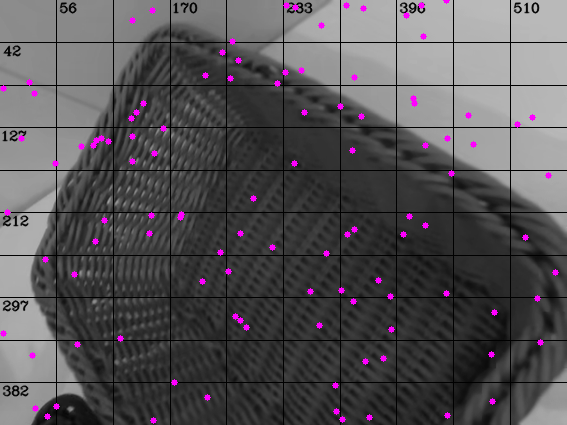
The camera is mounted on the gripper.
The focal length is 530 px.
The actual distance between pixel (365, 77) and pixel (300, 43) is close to 6.3 cm.
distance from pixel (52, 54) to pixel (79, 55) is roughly 1.7 cm
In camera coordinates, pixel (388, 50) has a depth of 33.4 cm.
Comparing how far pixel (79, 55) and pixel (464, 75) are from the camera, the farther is pixel (79, 55).
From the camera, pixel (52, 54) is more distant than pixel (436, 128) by 4.7 cm.
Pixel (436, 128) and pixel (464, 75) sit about 3.4 cm from each other.
